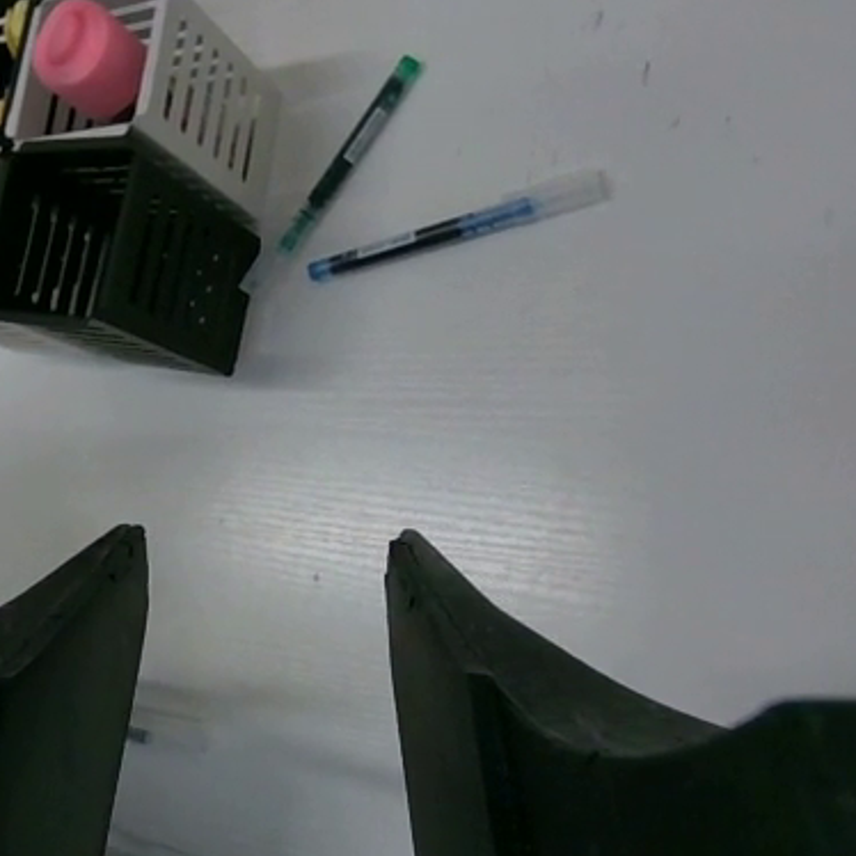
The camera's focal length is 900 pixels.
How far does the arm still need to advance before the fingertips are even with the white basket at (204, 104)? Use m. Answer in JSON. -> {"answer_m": 0.312}
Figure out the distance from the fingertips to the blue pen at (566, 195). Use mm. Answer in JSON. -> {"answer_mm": 300}
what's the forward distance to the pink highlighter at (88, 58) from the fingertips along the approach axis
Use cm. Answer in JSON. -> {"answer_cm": 28.2}
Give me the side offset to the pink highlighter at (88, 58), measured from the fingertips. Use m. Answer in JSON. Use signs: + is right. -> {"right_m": -0.086}
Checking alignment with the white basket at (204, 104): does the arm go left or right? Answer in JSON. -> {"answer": "left"}
